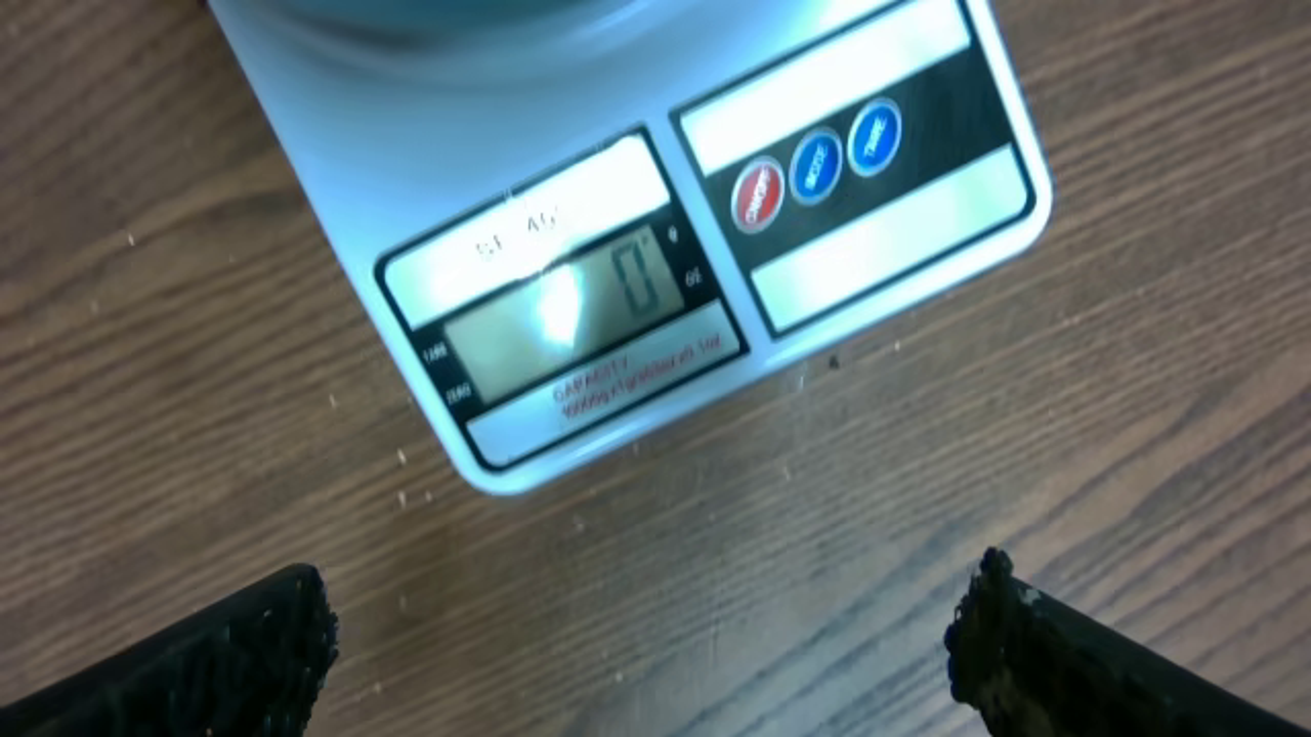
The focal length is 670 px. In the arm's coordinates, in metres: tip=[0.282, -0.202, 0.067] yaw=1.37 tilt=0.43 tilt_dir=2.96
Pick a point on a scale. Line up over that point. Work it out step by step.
Scale: at (644, 191)
Spot straight below the gripper: (657, 494)
Gap right in the picture ≈ -0.003 m
Gap up in the picture ≈ 0.072 m
Picture right, in the arm's axes = (cos(yaw), sin(yaw)) = (cos(1.37), sin(1.37)) = (0.199, 0.980)
Picture up, in the arm's axes = (-sin(yaw), cos(yaw)) = (-0.980, 0.199)
Move = gap right * picture right + gap up * picture up = -0.003 * (0.199, 0.980) + 0.072 * (-0.980, 0.199) = (-0.071, 0.011) m
New position = tip + move = (0.282, -0.202) + (-0.071, 0.011) = (0.211, -0.191) m
Length of the move = sqrt((-0.071)^2 + 0.011^2) = 0.072 m
Lined up to begin with (within 0.02 m)? 0.072 >= 0.02, so no
